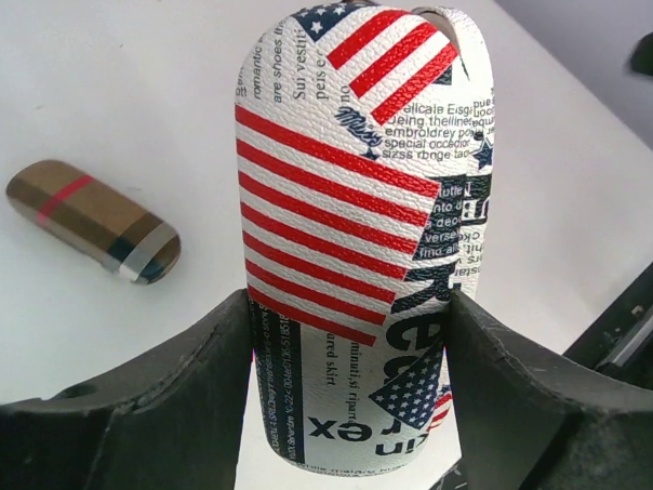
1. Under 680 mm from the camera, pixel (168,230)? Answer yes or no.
Yes
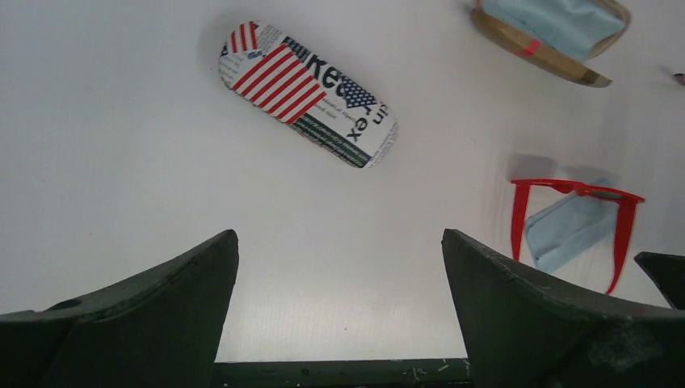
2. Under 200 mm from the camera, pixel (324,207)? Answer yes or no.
No
